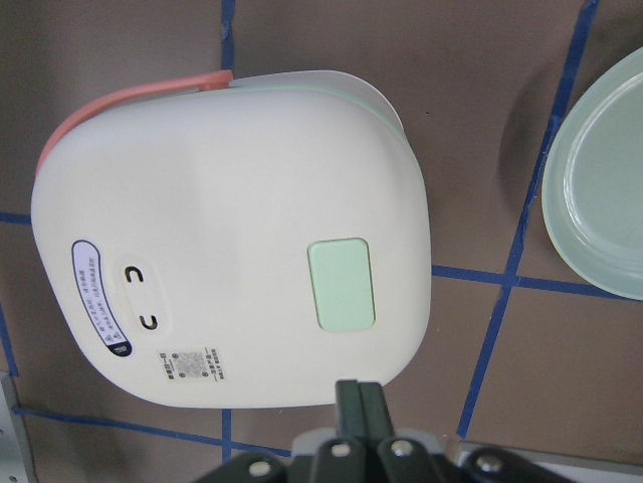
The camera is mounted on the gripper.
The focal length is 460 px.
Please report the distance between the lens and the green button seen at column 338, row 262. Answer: It's about 19.6 cm away.
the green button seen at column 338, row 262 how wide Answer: I'd estimate 2.5 cm.
